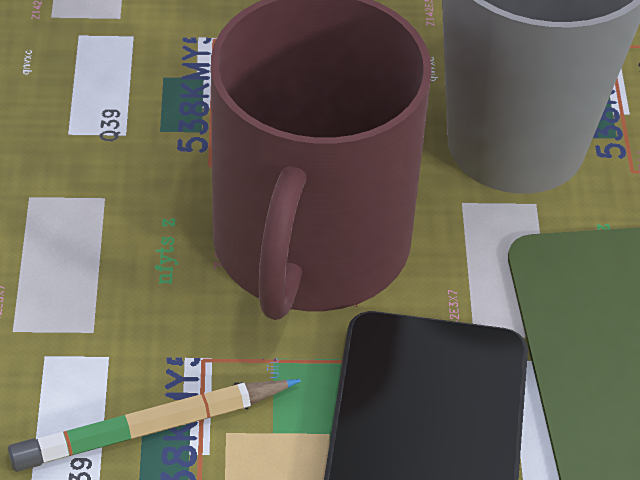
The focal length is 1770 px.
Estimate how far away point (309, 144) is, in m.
0.65
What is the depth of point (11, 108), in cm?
78.8
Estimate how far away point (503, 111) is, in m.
0.72
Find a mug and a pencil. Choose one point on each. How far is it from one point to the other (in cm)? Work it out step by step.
Mug: at (313, 179), depth: about 65.9 cm
Pencil: at (141, 423), depth: about 66.9 cm
Difference in the image plane: about 11.3 cm
Depth difference = 66.9 - 65.9 = 1.0 cm
Straight-line distance = sqrt(difference in the image plane^2 + depth difference^2) = sqrt(11.3^2 + 1.0^2) = 11.3 cm
